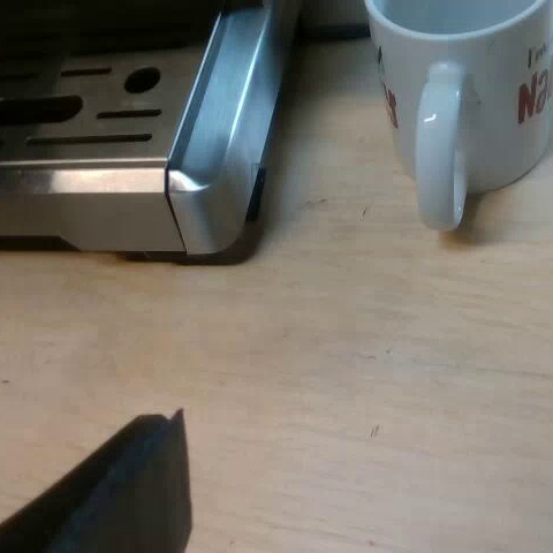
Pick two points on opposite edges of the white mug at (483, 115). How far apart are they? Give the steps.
True size ≈ 7.7 cm
Opposite edges: (388, 115), (551, 115)
Apparent size = 551 - 388 = 163 px
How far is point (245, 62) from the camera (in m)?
0.353
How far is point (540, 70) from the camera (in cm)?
30.4
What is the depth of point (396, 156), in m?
0.374
